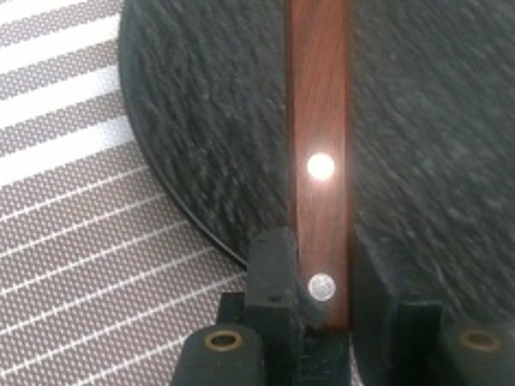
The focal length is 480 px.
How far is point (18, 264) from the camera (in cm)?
16.0
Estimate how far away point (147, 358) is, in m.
0.15
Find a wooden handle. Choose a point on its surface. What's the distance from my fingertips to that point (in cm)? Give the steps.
Where the fingertips would meet: at (317, 270), depth ≈ 11.2 cm
Wooden handle: at (328, 251), depth ≈ 9.9 cm
Forward = object depth − fingertip depth = 9.9 − 11.2 = -1.3 cm
Right of the fingertips ≈ 0.1 cm
Down from the fingertips ≈ -0.4 cm
Straight-line distance = √(forward² + right² + down²) = √((-1.3)² + 0.1² + (-0.4)²) = 1.4 cm
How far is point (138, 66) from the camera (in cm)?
16.0
